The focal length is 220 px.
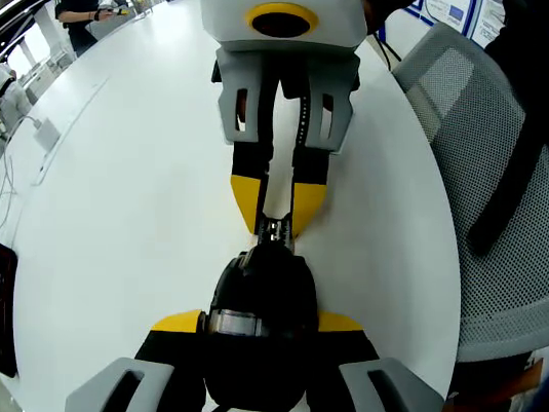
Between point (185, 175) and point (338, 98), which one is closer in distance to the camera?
point (338, 98)

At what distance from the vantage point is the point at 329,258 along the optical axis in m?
0.172

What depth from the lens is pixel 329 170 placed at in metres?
0.207

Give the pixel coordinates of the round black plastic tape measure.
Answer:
[261, 292]

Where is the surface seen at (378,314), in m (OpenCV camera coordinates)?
(0.089, 0.090, 0.152)

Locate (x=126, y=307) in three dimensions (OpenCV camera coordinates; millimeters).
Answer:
(-133, 92, 147)

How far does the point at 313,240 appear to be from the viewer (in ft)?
0.584

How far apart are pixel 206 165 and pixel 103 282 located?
0.162m

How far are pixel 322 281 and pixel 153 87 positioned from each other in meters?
0.367

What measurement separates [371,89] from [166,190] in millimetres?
308

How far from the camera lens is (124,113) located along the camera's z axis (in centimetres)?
25.5

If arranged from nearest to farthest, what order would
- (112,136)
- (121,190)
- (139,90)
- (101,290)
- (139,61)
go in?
(101,290)
(121,190)
(112,136)
(139,90)
(139,61)

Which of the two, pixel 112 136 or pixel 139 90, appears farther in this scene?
pixel 139 90

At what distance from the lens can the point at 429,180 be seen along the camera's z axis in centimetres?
20.6

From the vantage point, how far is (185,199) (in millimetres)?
193

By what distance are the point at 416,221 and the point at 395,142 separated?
10.0cm

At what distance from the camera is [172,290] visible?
0.518ft

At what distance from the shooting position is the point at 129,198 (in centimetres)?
19.3
